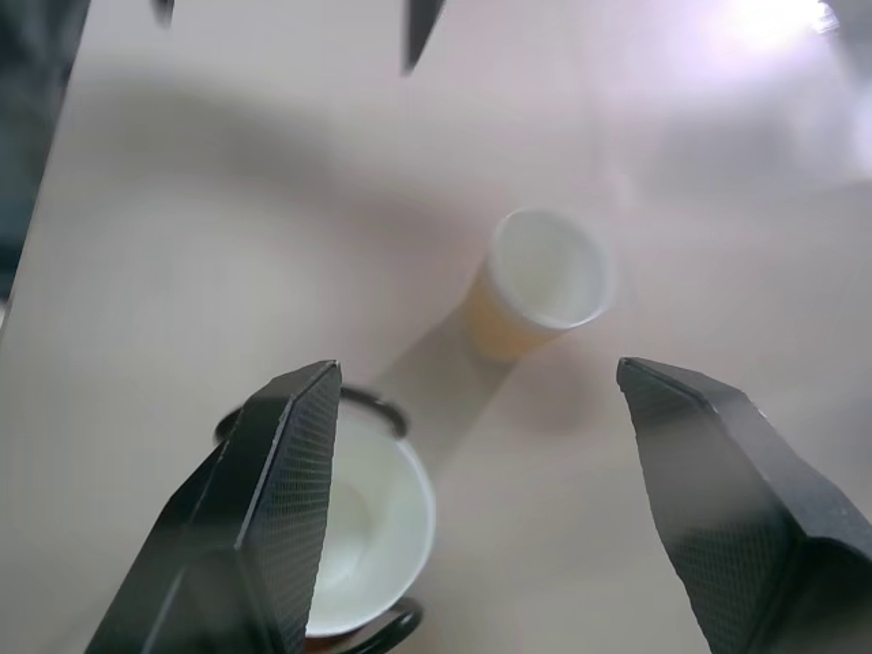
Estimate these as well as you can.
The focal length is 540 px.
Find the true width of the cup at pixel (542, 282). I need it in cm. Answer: 6.7 cm
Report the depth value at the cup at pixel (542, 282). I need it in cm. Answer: 32.6 cm
